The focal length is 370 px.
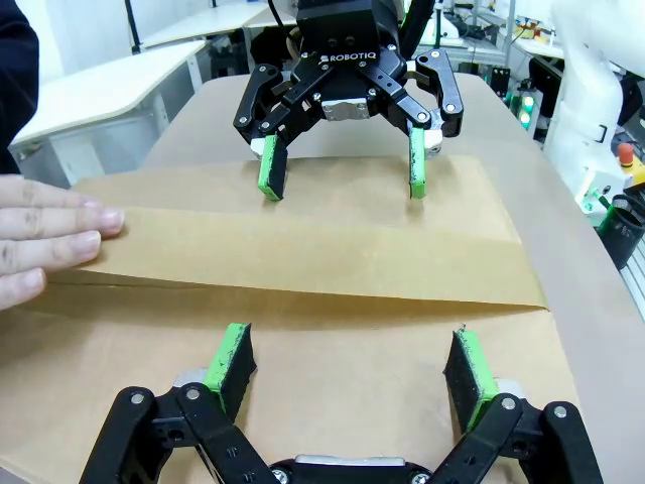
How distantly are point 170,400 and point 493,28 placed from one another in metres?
1.972

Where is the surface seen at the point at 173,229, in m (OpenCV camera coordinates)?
(-0.084, -0.010, 0.194)

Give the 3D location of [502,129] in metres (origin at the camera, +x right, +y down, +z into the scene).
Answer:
(0.279, -0.183, 0.502)

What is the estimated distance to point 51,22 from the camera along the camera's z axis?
0.977m

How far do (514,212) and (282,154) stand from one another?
27.5 cm

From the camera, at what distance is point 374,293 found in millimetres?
170

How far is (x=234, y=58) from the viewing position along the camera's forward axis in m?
2.319

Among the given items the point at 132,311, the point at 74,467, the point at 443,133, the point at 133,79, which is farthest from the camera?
the point at 133,79

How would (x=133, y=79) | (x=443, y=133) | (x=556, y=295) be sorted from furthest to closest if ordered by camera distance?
(x=133, y=79), (x=556, y=295), (x=443, y=133)

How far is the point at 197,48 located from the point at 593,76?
1090mm

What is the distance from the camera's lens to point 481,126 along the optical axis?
50.9 cm

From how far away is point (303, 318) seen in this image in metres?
0.181

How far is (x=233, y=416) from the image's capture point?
0.112 m

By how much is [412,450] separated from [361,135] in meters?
0.442

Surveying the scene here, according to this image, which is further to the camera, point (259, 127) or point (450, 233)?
point (259, 127)

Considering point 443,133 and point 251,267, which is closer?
point 251,267

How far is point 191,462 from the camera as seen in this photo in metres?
0.117

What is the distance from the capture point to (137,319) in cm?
17.2

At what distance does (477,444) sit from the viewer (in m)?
0.074

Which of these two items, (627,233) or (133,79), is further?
(133,79)

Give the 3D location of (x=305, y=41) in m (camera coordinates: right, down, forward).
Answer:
(-0.012, -0.145, 0.230)

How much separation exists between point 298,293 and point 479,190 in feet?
0.457

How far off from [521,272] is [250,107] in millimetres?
201
